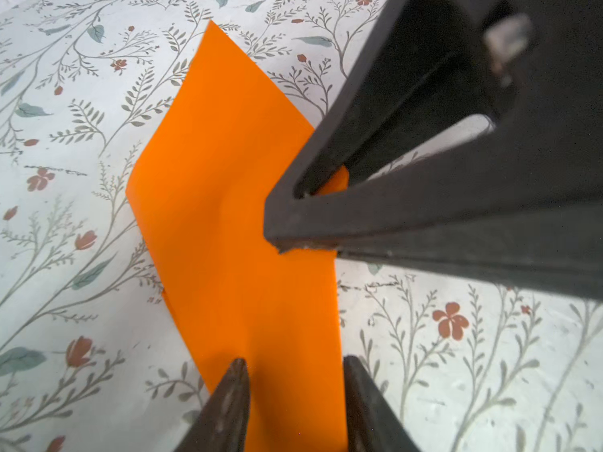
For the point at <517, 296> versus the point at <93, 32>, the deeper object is the point at <93, 32>.
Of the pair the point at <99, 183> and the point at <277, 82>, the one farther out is the point at <277, 82>.
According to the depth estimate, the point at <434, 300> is 12 cm from the camera.
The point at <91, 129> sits 18 cm from the camera.
